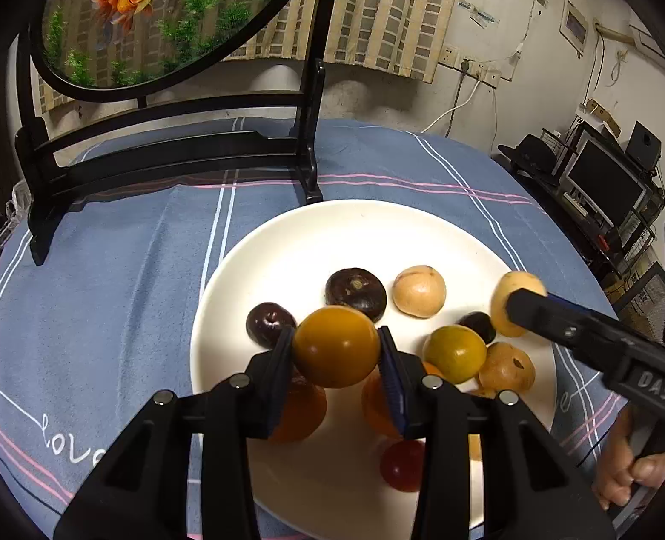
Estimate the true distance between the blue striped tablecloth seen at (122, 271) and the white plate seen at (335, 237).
0.18 meters
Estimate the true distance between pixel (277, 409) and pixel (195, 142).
0.25 meters
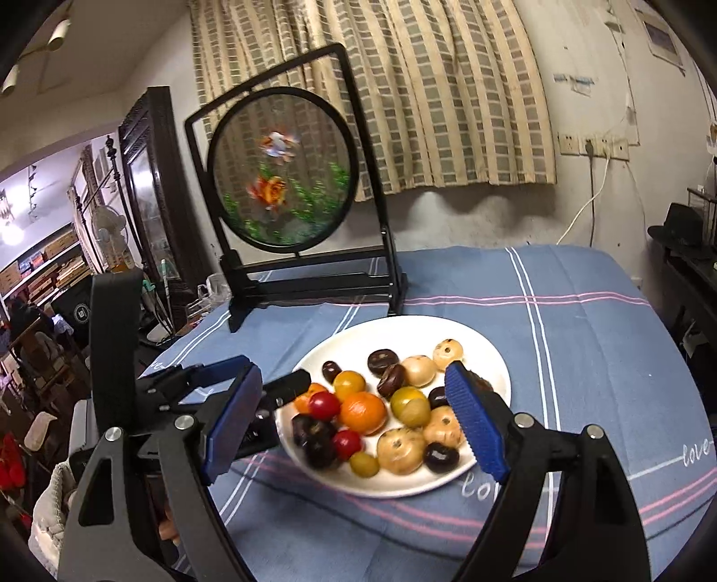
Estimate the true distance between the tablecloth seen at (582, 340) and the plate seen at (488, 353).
0.14 meters
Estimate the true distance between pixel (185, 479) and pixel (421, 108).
1.00 meters
